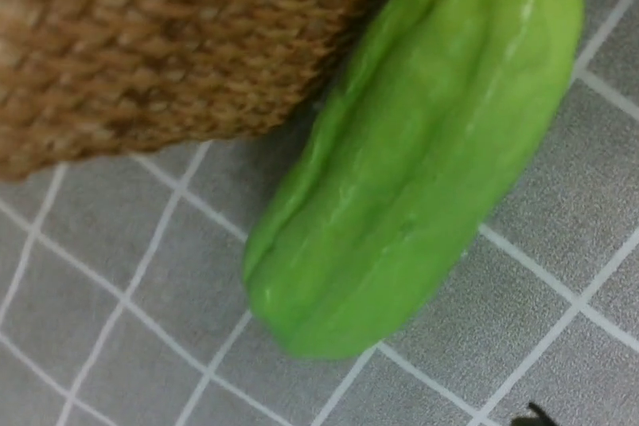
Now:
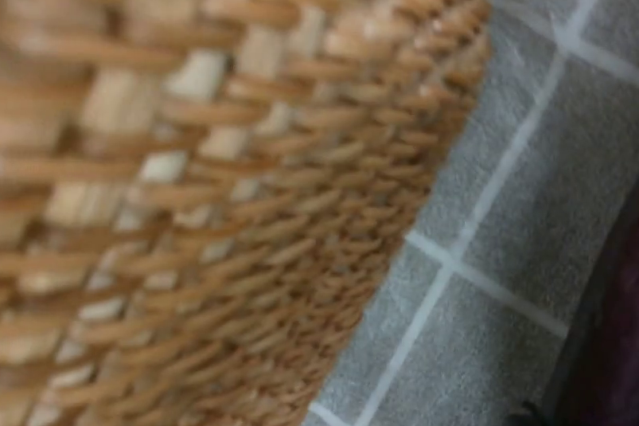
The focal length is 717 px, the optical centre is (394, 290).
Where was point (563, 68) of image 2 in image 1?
out of view
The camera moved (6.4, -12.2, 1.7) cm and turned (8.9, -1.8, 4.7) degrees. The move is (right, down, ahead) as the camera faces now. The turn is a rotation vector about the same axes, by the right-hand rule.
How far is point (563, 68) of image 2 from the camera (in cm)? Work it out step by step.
In image 1: out of view, so can't triangulate
Depth ≈ 13.0 cm
